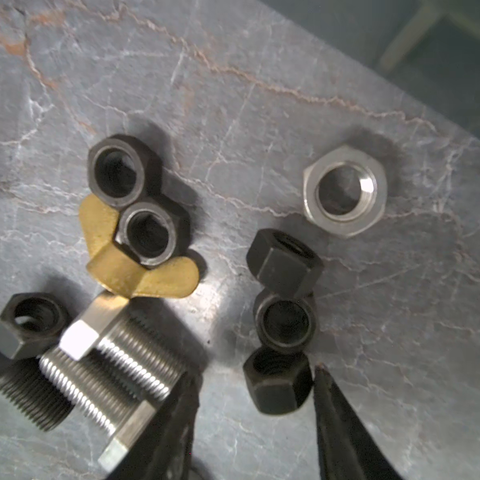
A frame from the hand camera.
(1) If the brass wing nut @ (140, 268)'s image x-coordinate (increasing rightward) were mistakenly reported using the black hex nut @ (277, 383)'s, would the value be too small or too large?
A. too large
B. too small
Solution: A
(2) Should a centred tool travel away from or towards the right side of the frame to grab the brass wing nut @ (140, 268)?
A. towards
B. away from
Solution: B
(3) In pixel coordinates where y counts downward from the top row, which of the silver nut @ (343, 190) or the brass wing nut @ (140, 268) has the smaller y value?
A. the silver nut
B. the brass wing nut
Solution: A
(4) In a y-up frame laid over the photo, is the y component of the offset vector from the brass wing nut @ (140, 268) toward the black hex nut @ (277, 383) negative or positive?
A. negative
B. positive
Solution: A
